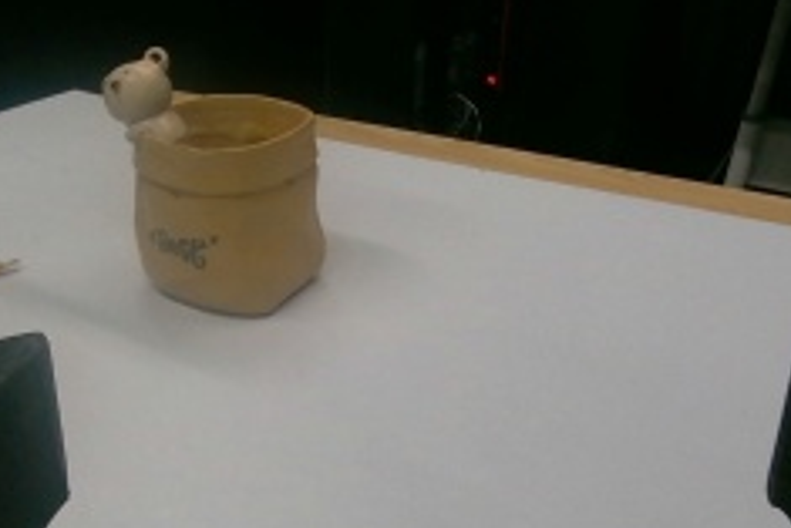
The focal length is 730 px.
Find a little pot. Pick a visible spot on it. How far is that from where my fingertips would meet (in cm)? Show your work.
Where the fingertips would meet: pixel (406, 372), depth ≈ 11.2 cm
Little pot: pixel (230, 206), depth ≈ 28.9 cm
Forward = object depth − fingertip depth = 28.9 − 11.2 = 17.7 cm
Right of the fingertips ≈ -5.5 cm
Down from the fingertips ≈ -5.5 cm
Distance = √(forward² + right² + down²) = √(17.7² + (-5.5)² + (-5.5)²) = 19.3 cm
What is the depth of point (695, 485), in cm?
22.6
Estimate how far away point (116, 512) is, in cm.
22.6
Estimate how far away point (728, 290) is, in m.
0.327
